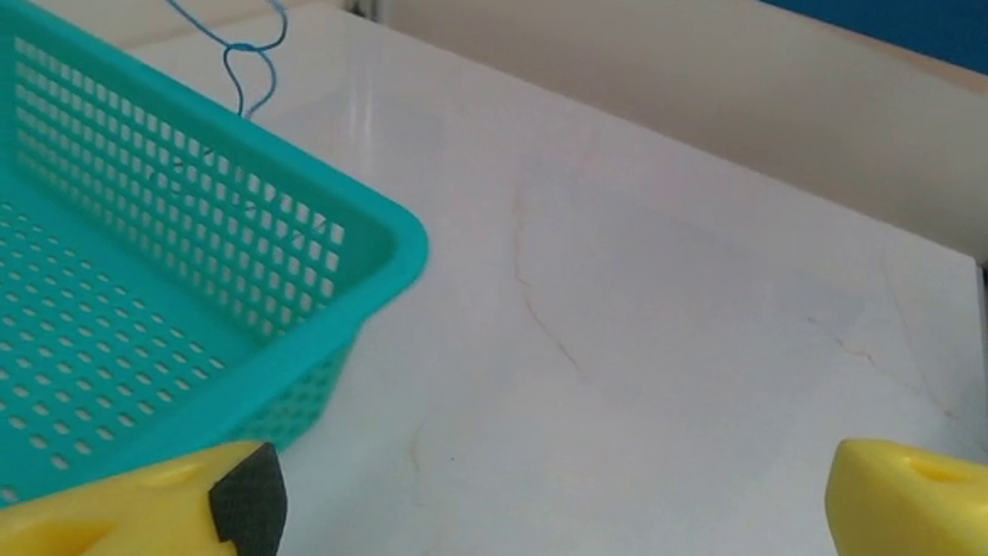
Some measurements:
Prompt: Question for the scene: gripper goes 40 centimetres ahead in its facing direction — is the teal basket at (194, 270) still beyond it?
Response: no

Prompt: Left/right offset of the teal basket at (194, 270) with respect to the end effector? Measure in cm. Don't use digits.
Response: eighteen centimetres left

